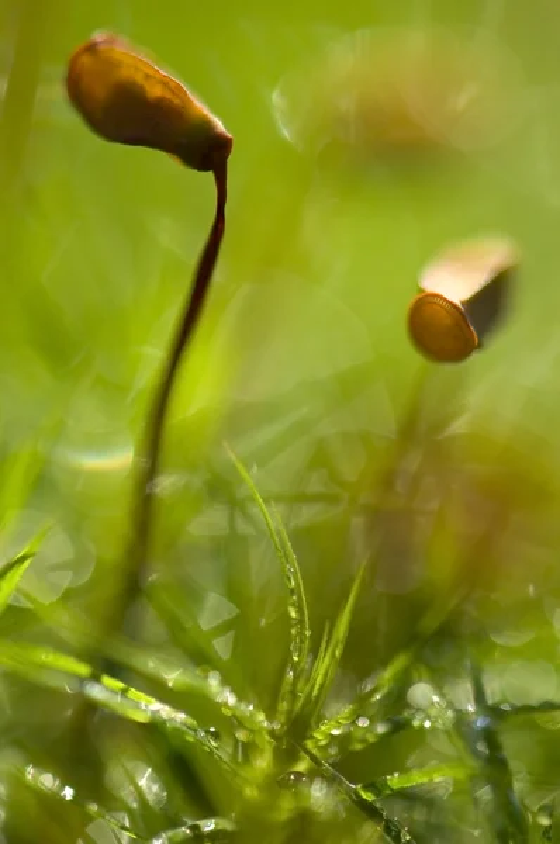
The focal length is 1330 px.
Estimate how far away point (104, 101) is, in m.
0.032
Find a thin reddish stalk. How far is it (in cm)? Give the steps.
Position in the image: (163, 398)
Edge pixels: (125, 605), (223, 166)
Apparent size = sqrt((223 - 125)^2 + (605 - 166)^2) = 450 px
Physical size ≈ 1.2 cm
Distance = focal length * physical size / apparent size = 1330 * 1.2 / 450 = 3.5 cm
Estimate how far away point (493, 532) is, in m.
0.042
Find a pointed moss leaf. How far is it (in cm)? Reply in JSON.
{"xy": [293, 602], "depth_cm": 3.3}
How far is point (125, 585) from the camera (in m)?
0.037
